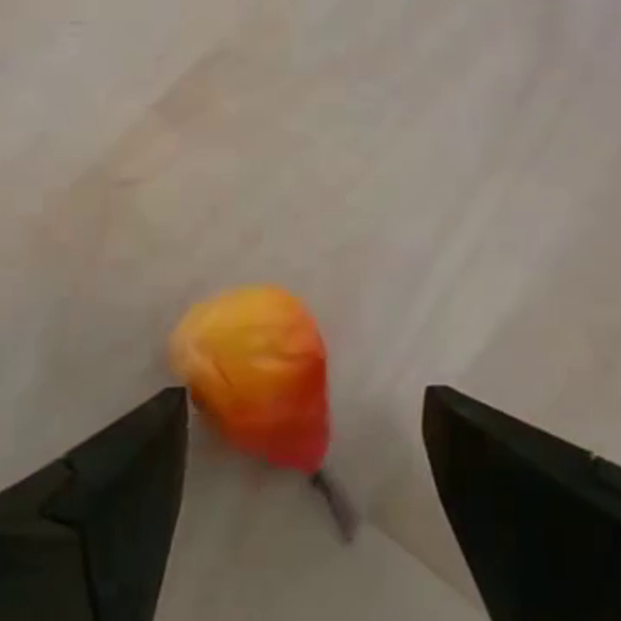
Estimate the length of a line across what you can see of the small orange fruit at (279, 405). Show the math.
Real span ≈ 6.0 cm
Endpoints: (216, 296), (354, 535)
Span in pixels = √((354 - 216)² + (535 - 296)²) = 276 px
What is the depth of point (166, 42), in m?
0.14
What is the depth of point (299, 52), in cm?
14.7
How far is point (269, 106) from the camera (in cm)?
14.2
